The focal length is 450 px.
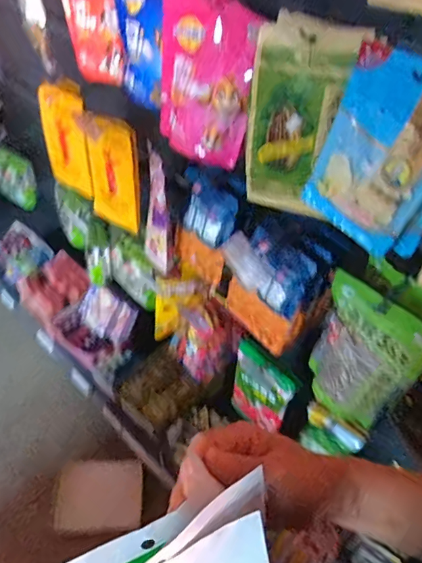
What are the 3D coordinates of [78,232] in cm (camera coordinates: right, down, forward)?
(-39.2, -14.5, 133.3)

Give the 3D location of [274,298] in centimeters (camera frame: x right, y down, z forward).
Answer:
(10.5, 2.7, 74.5)

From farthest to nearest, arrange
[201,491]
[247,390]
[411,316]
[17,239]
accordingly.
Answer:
[17,239], [247,390], [411,316], [201,491]

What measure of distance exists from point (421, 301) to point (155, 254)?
534 mm

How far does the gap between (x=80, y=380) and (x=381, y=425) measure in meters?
1.032

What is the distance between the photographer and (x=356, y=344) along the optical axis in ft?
2.357

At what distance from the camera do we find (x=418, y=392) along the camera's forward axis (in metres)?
0.692

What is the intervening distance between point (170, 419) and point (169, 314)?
0.322 meters

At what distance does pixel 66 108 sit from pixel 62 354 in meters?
0.859

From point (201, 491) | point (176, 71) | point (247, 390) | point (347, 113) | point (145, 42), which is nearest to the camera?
point (201, 491)

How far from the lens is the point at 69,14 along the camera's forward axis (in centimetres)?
85.0

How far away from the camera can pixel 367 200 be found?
1.843 feet

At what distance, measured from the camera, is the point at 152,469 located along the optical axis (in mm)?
1342

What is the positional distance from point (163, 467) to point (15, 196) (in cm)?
97.0

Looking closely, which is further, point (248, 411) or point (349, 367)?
point (248, 411)

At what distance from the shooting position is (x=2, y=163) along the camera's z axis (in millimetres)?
1454

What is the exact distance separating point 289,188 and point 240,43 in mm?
208

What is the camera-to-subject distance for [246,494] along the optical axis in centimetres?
25.6

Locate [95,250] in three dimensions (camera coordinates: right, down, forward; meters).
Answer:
(-0.314, -0.083, 1.225)

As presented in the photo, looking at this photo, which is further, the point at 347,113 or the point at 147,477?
the point at 147,477

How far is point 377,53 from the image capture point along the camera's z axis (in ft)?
1.626

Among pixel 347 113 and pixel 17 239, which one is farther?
pixel 17 239

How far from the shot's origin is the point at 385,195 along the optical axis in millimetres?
538
